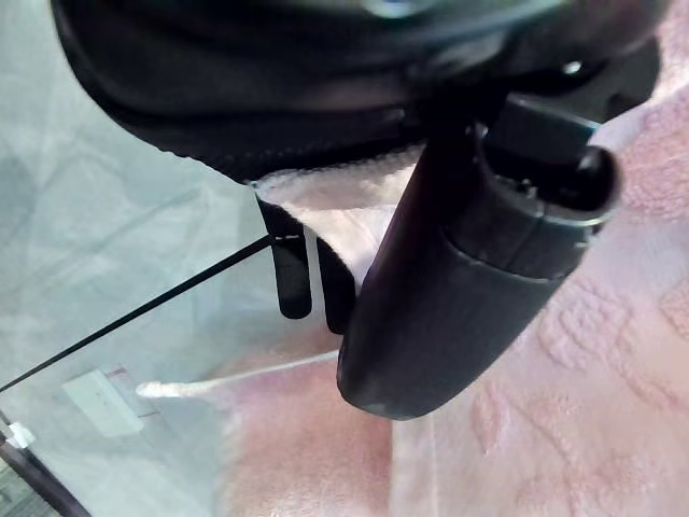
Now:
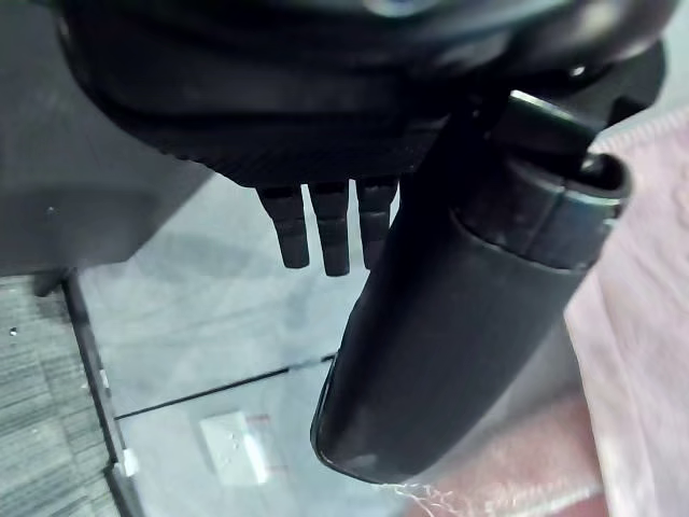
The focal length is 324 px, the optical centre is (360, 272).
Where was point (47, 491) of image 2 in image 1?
out of view
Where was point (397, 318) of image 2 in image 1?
on the gripper
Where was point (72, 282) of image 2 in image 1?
out of view
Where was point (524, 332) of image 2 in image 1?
on the gripper
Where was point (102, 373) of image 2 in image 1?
out of view
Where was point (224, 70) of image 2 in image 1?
on the gripper
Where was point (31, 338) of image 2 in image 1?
out of view
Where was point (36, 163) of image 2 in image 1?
out of view
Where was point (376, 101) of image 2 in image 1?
on the gripper
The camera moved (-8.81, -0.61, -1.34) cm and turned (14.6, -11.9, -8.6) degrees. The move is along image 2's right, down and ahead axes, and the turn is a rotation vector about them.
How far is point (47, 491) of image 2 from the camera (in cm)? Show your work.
Same point in image 1: out of view, so can't triangulate
Estimated depth: about 54.9 cm
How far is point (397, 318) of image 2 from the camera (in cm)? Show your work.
Same point in image 1: it moves with the camera, so can't triangulate
Estimated depth: about 6.3 cm
